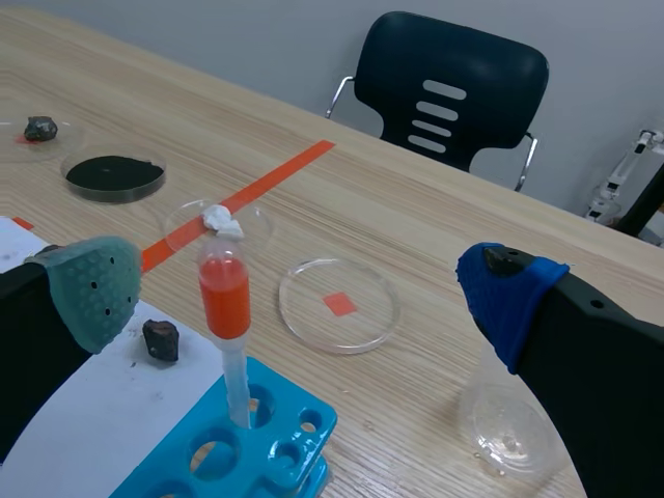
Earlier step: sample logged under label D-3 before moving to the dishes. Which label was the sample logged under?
Label D-3
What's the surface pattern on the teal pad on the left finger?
It's covered in small raised bumps, with a few dark holes through it.
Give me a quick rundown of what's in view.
A light wood-grain table holds several clear round dishes, dark rocks, a sheet of white paper and a blue rack with a tube of orange-red contents standing in it. An orange tape strip runs across the table, and a dark chair sits behind it. Two gripper fingers reach in from the left and right edges.
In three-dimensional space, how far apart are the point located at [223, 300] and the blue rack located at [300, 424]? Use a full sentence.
As the crow flies, the point located at [223, 300] to the blue rack located at [300, 424] is 8.3 centimeters.
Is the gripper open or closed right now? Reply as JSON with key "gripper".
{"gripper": "open"}
